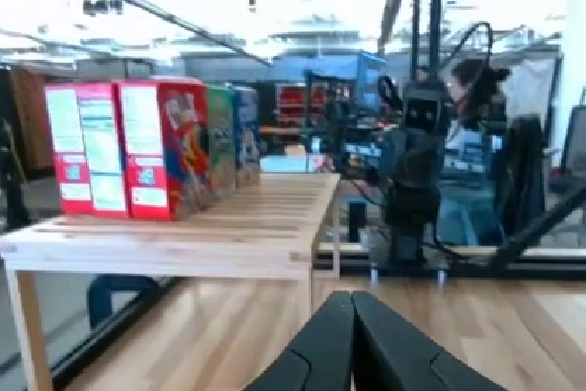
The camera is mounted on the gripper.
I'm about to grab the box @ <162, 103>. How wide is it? roughly 7.8 cm
